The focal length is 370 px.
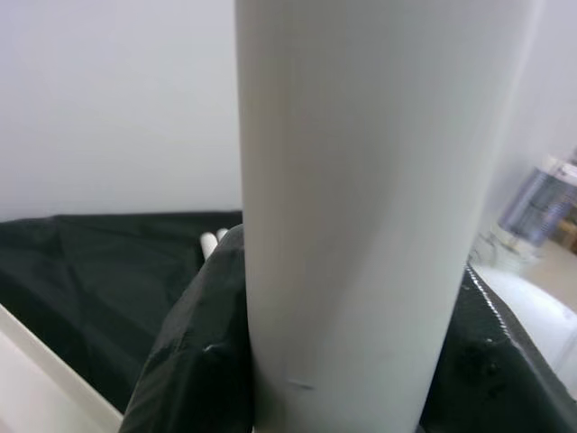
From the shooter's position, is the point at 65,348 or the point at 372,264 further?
the point at 65,348

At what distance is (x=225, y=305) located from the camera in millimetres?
62

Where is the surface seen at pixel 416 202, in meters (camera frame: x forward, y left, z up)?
(0.053, -0.017, 0.002)

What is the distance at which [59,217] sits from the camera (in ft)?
1.746

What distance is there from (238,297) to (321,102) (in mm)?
35

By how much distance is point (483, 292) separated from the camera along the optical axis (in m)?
0.065

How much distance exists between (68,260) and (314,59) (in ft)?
1.793

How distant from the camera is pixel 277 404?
0.198 feet

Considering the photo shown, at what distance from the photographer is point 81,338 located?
0.396 metres

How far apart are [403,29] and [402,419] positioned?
5.9 centimetres

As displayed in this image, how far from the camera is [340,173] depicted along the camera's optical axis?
5.2 cm

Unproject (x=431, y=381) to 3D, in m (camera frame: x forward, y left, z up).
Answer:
(0.062, -0.023, -0.028)

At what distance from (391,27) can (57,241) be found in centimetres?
58.8

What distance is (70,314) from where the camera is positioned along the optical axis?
0.420 meters

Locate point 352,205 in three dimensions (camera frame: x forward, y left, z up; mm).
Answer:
(53, -8, 1)

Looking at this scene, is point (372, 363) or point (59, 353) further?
point (59, 353)

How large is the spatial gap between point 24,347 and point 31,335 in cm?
1.6

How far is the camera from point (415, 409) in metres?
0.062

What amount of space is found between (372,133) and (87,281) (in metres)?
0.512

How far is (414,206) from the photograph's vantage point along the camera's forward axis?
2.09 inches
